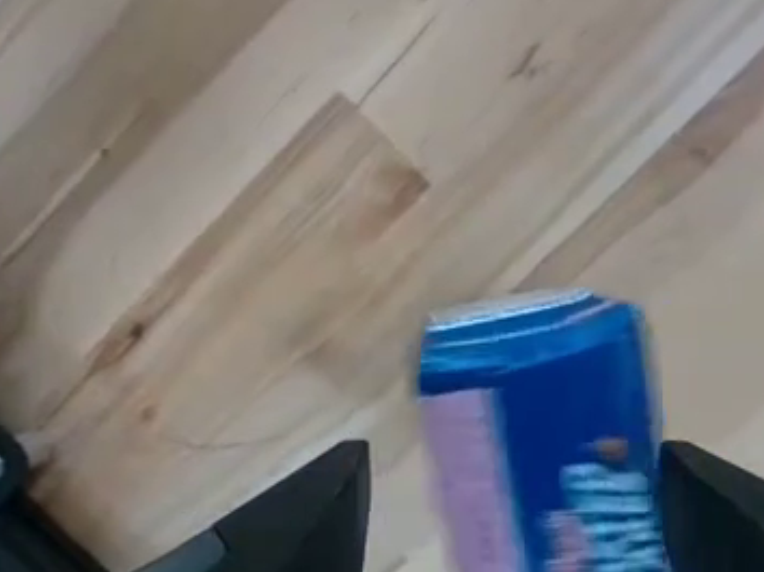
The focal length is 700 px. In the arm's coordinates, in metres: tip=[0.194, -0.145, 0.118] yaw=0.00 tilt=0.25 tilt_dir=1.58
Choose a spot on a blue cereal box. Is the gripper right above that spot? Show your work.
Blue cereal box: pixel (562, 508)
Spot straight below the gripper: (522, 465)
Offset right in the picture ≈ 0.007 m
Offset up in the picture ≈ -0.008 m
Picture right, in the arm's axes = (cos(yaw), sin(yaw)) = (cos(0.00), sin(0.00)) = (1.000, 0.000)
Picture up, in the arm's axes = (-sin(yaw), cos(yaw)) = (0.000, 1.000)
Move = offset right * picture right + offset up * picture up = 0.007 * (1.000, 0.000) + (-0.008) * (0.000, 1.000) = (0.007, -0.008) m
New position = tip + move = (0.194, -0.145) + (0.007, -0.008) = (0.201, -0.153) m
Distance to move = sqrt(0.007^2 + (-0.008)^2) = 0.011 m
Lined up (within 0.02 m)? 0.011 < 0.02, so yes
